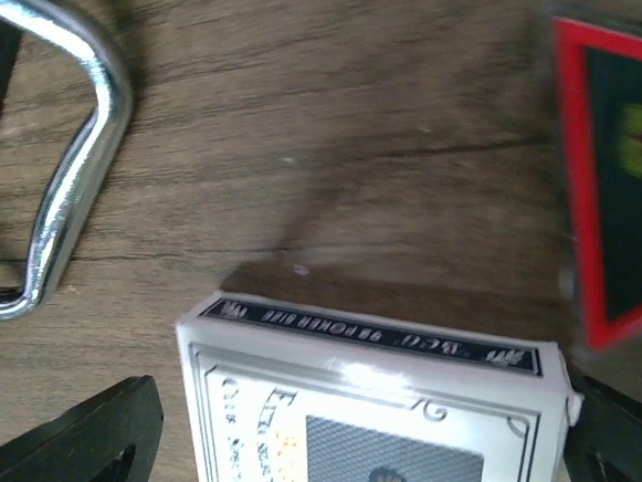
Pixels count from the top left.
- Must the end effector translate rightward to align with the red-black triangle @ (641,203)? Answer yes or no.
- Yes
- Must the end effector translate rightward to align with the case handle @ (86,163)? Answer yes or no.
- No
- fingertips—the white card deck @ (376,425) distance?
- 6mm
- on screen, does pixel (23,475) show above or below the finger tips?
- Below
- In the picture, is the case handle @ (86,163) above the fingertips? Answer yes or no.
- Yes
